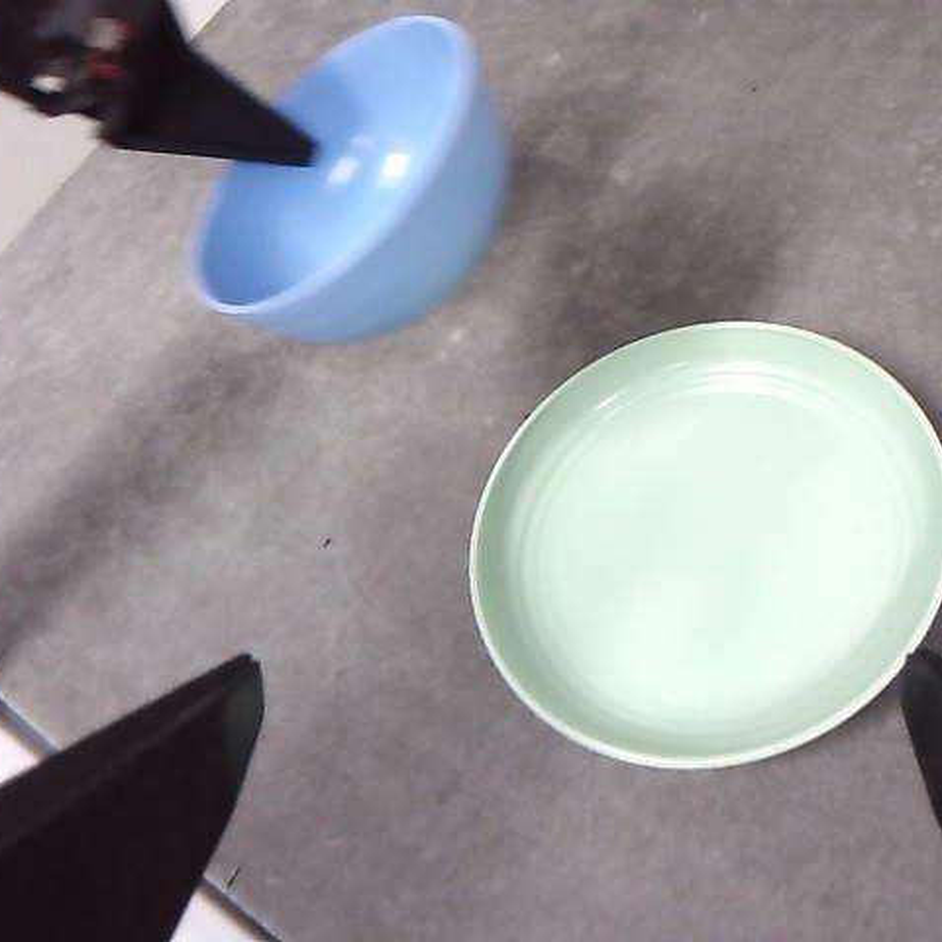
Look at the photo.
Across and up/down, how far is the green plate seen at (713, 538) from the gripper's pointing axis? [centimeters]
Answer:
right 5.5 cm, then down 9.2 cm
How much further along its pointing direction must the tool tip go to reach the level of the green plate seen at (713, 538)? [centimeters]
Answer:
23.6 cm
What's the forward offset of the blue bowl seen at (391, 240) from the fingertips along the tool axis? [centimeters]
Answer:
21.6 cm
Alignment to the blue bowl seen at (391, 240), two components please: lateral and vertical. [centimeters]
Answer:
left 6.8 cm, then up 3.4 cm
